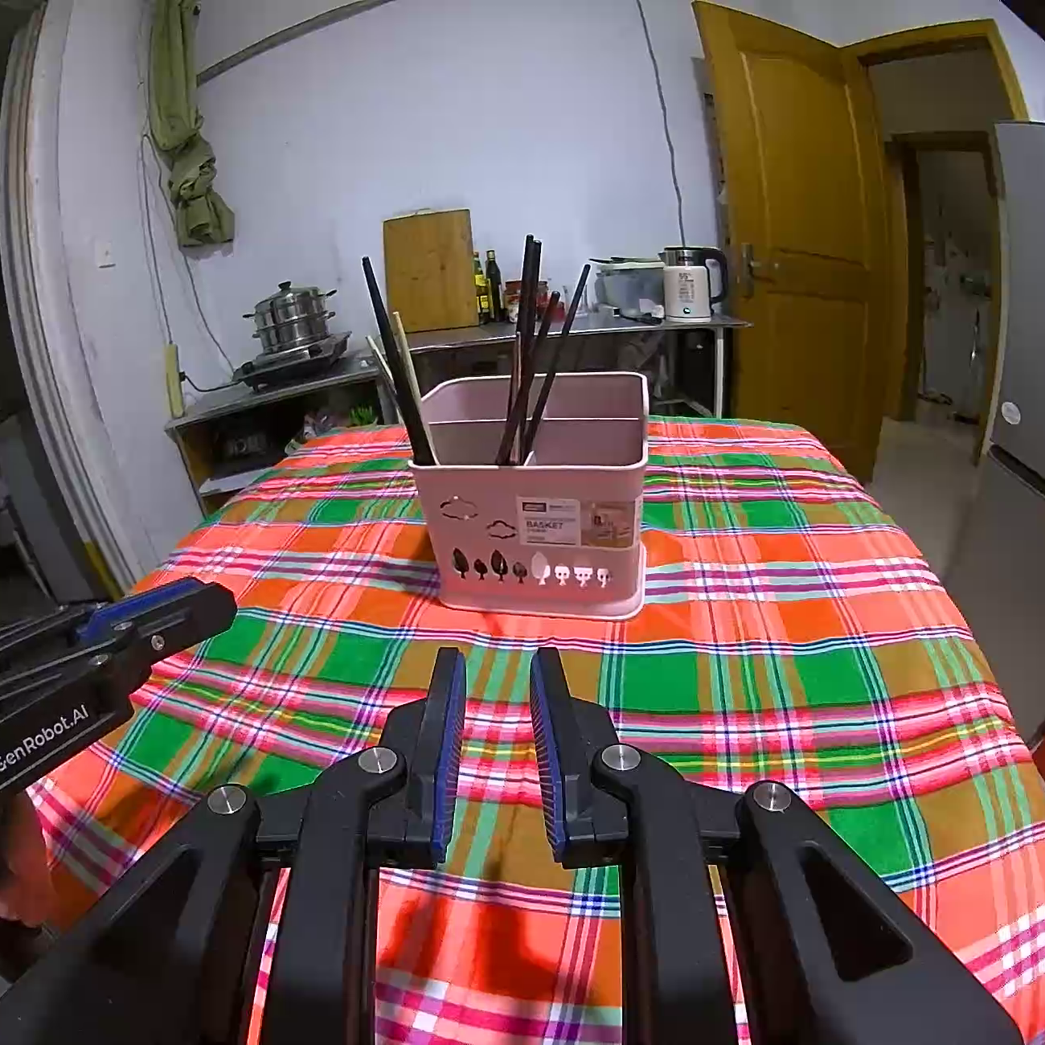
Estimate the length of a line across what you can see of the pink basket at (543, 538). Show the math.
Real span: about 13.9 cm
Opposite edges: (419, 495), (642, 495)
Span in pixels = 642 - 419 = 223 px
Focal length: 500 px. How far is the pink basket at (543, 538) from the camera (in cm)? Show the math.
Depth = focal length * real span / span in pixels = 500 * 13.9 / 223 = 31.2 cm
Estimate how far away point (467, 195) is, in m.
1.456
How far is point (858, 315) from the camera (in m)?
1.372
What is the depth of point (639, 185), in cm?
144.2
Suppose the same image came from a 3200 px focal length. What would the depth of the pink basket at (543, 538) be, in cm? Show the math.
Depth = focal length * real span / span in pixels = 3200 * 13.9 / 223 = 199.5 cm
